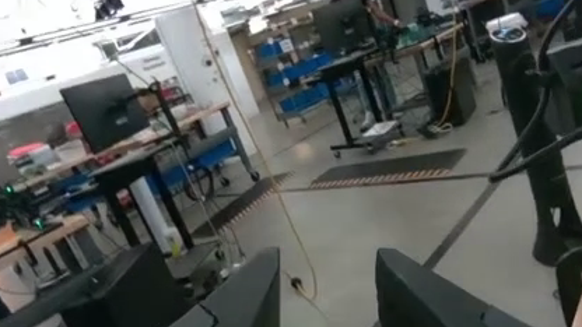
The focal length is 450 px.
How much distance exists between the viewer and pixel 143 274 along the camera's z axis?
2219mm

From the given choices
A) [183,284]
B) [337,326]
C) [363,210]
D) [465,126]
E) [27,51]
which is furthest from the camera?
[27,51]

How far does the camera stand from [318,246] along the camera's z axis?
9.695 feet

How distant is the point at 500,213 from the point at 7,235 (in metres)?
2.752

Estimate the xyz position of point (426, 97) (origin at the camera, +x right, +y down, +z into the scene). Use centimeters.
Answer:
(132.3, -64.7, 448.8)

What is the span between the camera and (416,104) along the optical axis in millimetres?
4741

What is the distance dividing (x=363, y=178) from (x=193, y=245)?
1.508m

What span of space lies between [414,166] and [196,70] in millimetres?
2948

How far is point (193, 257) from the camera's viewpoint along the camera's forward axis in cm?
322.9

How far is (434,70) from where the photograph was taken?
432.1cm

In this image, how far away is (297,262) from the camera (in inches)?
111.99

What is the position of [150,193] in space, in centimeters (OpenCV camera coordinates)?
(-107.8, 23.3, 345.8)

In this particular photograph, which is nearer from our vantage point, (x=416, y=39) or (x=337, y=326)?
(x=337, y=326)

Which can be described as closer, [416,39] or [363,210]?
[363,210]

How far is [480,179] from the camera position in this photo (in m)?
2.982

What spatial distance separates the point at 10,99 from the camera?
4260 mm

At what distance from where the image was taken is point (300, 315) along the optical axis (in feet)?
7.439

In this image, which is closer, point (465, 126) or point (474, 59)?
point (465, 126)

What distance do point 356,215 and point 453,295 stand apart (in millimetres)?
3176

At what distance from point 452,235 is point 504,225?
0.868ft

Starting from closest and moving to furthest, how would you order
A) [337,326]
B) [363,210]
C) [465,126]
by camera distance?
1. [337,326]
2. [363,210]
3. [465,126]

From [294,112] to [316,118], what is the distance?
0.341 m

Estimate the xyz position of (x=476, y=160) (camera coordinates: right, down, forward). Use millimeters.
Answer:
(1351, -23, 3310)
